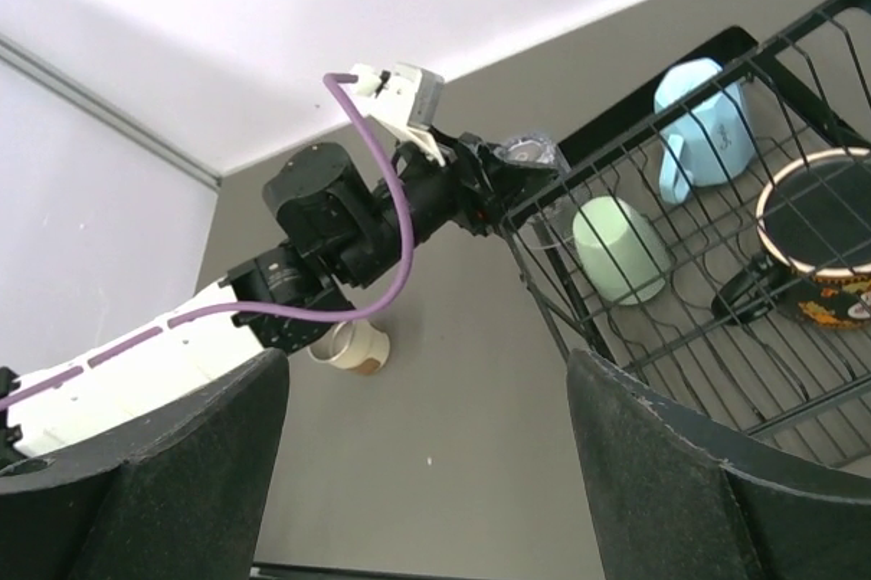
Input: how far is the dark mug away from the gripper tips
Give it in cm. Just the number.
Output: 37.2
